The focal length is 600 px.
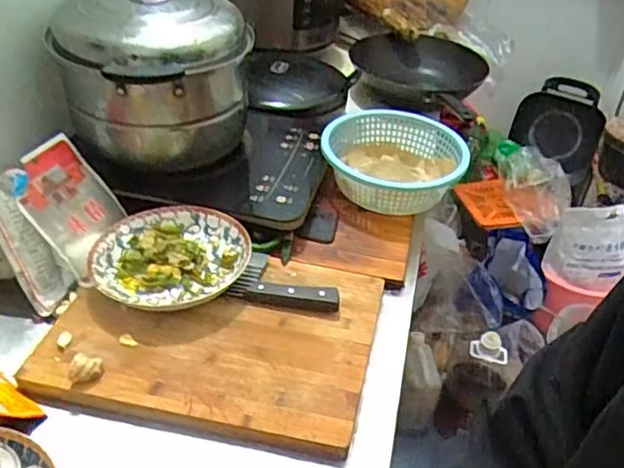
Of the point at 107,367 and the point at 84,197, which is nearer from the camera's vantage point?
the point at 107,367

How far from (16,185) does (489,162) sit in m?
1.598

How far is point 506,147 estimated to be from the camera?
2077 mm

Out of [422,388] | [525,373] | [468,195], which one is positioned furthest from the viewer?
[468,195]

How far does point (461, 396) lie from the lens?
1.530 m

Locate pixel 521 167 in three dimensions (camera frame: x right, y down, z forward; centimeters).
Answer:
(71.0, -22.5, 200.6)

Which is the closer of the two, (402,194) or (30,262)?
(30,262)

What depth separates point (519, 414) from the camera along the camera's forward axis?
35.9 centimetres

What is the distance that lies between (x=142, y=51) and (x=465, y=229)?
4.361 ft

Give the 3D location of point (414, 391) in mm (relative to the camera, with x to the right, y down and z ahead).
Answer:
(260, 400, 1511)

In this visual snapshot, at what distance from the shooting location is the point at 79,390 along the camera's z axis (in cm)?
67.1

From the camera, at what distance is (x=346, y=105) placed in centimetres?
131.9

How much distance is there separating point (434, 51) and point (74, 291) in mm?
1121

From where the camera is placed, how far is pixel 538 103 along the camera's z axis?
215.2 centimetres

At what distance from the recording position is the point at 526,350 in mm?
1566

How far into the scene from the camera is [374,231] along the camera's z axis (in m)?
0.949

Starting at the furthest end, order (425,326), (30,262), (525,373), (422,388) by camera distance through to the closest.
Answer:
(425,326), (422,388), (30,262), (525,373)

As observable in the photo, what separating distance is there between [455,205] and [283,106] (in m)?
0.873

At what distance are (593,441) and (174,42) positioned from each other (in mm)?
749

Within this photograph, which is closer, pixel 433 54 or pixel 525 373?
pixel 525 373

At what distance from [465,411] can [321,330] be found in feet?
3.016

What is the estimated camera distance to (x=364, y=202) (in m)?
0.978

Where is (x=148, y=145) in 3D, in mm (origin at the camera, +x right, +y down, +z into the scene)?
(-229, -124, 881)
